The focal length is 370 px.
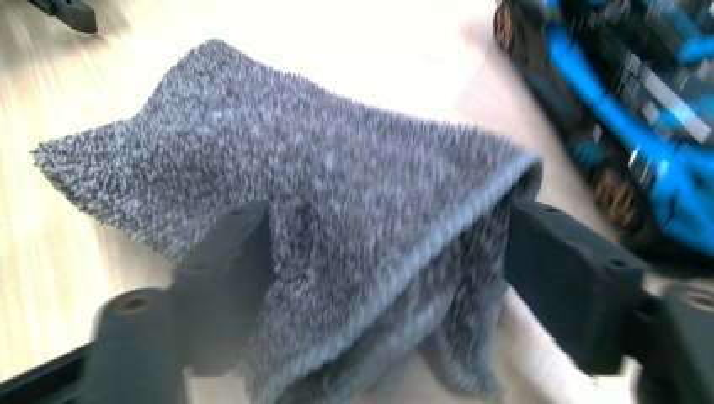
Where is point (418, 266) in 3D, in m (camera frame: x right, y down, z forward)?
(0.017, 0.017, 0.098)

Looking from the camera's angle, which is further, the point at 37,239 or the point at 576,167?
the point at 37,239

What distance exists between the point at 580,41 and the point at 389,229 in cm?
9.8

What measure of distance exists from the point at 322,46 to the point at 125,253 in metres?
0.14

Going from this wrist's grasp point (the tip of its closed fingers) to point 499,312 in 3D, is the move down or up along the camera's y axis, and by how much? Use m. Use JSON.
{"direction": "down", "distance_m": 0.022}

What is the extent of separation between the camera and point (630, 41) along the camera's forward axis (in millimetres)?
119

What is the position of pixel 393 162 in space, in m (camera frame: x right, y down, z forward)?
(0.014, -0.015, 0.137)

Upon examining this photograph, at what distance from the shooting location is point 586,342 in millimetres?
66

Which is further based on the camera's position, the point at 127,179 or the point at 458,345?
the point at 127,179

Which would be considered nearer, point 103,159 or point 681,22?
point 681,22

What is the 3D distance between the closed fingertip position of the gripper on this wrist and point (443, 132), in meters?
0.05

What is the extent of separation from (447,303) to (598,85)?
0.09 m

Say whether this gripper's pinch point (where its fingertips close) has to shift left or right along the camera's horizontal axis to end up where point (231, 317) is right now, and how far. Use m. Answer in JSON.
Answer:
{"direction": "left", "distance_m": 0.034}

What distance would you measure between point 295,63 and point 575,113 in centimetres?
13.2

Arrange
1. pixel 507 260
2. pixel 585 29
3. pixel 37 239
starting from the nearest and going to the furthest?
1. pixel 507 260
2. pixel 585 29
3. pixel 37 239

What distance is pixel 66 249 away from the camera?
0.510 feet

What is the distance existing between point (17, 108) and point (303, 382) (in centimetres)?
24.3

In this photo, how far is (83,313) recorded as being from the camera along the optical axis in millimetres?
139

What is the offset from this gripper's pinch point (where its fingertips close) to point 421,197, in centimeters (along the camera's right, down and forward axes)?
(1.2, -0.8, 0.4)

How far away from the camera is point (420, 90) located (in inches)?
6.56

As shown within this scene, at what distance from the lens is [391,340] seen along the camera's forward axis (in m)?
0.10

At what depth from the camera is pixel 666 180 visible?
102 millimetres

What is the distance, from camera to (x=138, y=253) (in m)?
0.15

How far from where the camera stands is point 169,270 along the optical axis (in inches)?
5.23

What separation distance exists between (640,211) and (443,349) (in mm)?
73

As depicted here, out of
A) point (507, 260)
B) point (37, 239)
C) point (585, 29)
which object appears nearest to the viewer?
point (507, 260)

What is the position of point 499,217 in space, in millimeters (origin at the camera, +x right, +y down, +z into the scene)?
(42, 5, 106)
